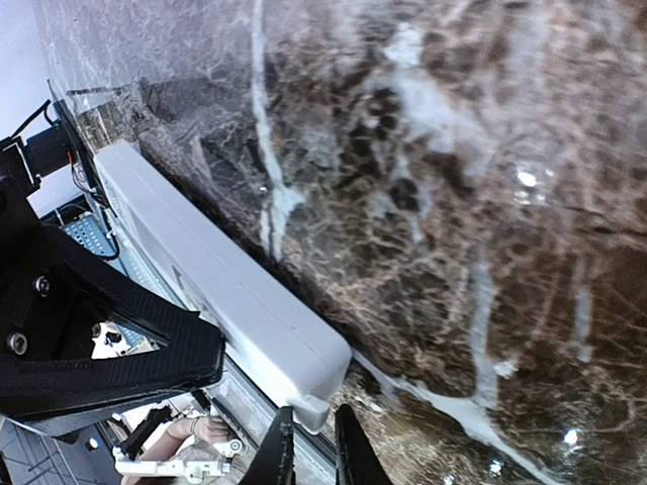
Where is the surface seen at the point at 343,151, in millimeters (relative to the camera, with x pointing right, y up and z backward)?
(5, 16, -57)

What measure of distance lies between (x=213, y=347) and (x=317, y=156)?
0.066 meters

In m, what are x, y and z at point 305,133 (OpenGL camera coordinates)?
(-0.002, 0.020, -0.062)

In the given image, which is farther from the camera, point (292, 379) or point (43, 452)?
point (43, 452)

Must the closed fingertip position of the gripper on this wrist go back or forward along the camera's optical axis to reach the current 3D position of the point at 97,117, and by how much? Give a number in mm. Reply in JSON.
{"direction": "forward", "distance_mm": 110}

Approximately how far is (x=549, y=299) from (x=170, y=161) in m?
0.127

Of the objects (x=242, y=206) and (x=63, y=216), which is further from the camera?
(x=63, y=216)

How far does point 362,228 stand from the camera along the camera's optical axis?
0.211 ft

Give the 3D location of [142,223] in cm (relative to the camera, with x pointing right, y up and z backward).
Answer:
(-5.9, 0.7, -10.9)

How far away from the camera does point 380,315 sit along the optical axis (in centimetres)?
7.4

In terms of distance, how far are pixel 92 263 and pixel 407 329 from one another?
0.333ft

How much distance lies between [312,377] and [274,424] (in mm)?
17

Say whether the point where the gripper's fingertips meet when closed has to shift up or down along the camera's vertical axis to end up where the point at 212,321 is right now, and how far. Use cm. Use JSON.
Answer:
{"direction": "up", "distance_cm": 2.7}

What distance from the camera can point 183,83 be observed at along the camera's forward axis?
86 mm

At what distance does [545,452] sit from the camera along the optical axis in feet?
0.175

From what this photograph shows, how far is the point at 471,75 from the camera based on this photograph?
3.5 centimetres

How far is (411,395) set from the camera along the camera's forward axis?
8.1 cm

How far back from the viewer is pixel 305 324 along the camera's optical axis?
0.088m

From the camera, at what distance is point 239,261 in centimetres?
9.9

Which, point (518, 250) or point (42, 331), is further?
point (42, 331)

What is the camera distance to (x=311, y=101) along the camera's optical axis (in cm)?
5.6

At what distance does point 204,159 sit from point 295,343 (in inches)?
2.36

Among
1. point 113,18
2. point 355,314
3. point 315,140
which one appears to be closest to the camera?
point 315,140

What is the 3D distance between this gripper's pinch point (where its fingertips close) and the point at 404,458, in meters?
0.044

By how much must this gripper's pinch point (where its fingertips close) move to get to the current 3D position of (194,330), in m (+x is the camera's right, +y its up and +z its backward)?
(-0.037, 0.025, -0.005)

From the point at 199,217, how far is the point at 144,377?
53 mm

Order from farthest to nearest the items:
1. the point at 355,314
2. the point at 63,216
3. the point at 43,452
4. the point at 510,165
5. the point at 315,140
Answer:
1. the point at 43,452
2. the point at 63,216
3. the point at 355,314
4. the point at 315,140
5. the point at 510,165
